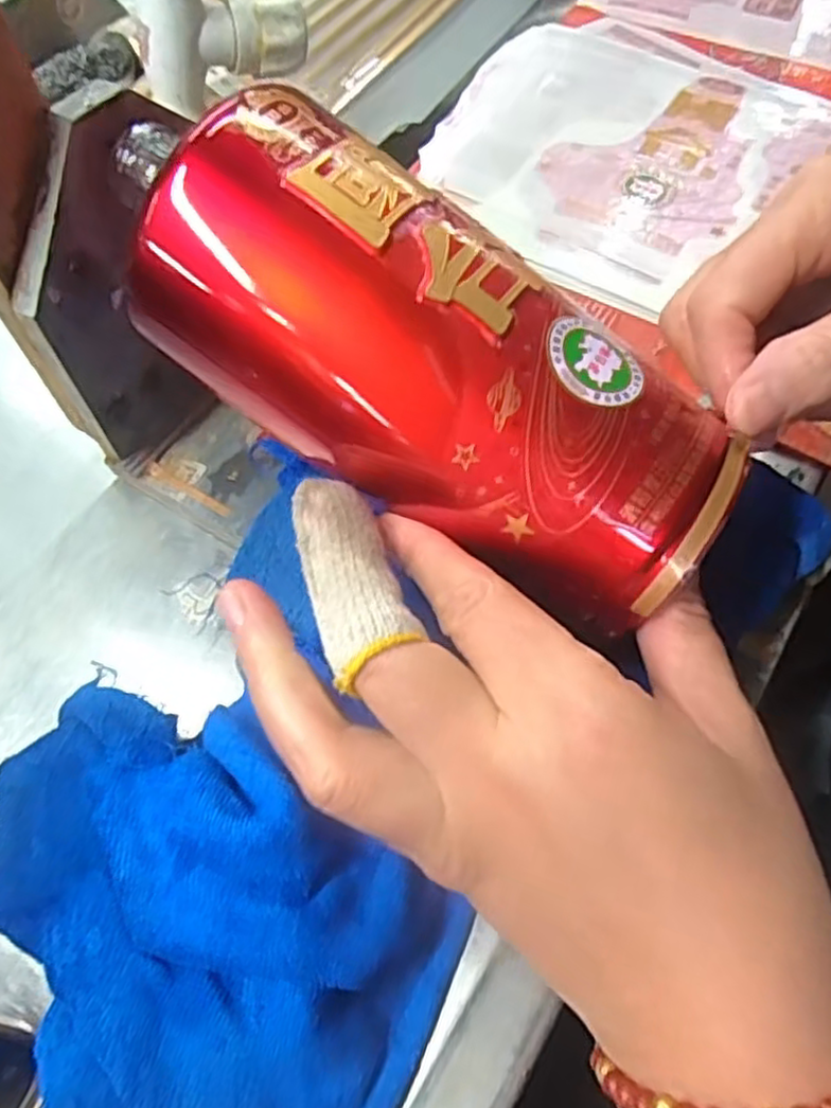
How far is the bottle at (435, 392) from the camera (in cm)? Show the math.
Endpoints: (163, 168), (699, 564)
Actual span ≈ 18.0 cm
Apparent span = √((699 − 163)² + (564 − 168)²) = 666 px
Focal length ≈ 760 px
Distance = focal length × actual span / apparent span = 760 × 18.0 / 666 = 20.5 cm
